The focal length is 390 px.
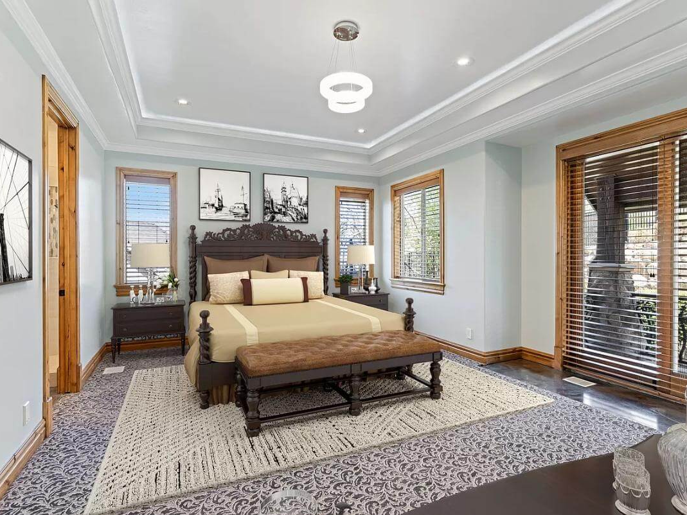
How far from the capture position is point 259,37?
116 inches

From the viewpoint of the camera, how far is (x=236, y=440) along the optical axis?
257 centimetres

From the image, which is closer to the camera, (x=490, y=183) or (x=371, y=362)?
(x=371, y=362)

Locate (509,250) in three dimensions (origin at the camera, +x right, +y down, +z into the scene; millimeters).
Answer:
(1958, -87, 4580)

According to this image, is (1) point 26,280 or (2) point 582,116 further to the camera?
(2) point 582,116

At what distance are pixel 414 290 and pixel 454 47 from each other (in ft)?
10.9

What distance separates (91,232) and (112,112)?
1267 mm

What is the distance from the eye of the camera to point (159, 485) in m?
2.06

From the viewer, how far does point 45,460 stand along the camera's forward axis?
236 cm

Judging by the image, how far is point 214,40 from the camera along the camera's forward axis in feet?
9.80

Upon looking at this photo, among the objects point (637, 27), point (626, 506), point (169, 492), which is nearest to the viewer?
point (626, 506)

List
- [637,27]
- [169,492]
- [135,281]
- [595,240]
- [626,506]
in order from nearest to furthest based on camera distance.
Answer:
[626,506]
[169,492]
[637,27]
[595,240]
[135,281]

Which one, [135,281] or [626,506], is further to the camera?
[135,281]

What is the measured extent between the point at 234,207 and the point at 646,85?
467 centimetres

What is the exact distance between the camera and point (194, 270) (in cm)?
521

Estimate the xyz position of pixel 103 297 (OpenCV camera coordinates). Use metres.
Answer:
(-2.94, 0.49, 4.80)

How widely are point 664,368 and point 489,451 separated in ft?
6.72

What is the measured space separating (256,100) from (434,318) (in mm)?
3449

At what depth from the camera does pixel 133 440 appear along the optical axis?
8.41ft

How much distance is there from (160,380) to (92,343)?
3.37 feet

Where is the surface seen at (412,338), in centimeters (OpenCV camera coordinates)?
(58, 69, 328)

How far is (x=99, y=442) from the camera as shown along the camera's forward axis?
101 inches

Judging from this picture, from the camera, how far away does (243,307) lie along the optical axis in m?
4.32
